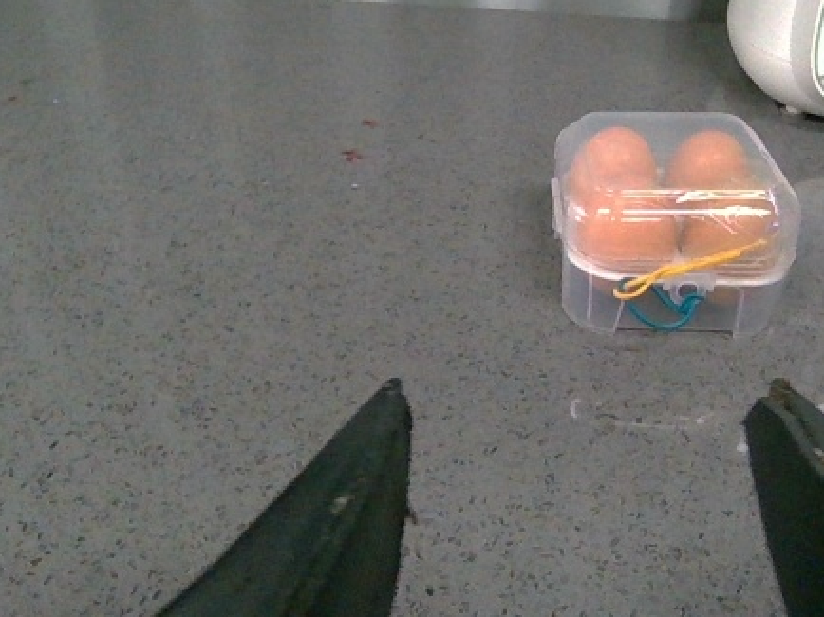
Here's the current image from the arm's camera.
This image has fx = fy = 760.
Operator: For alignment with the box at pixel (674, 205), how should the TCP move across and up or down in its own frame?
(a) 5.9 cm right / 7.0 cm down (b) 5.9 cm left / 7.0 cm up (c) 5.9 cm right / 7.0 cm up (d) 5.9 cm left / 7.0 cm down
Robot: a
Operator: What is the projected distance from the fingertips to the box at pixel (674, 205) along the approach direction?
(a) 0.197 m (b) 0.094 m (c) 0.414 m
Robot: a
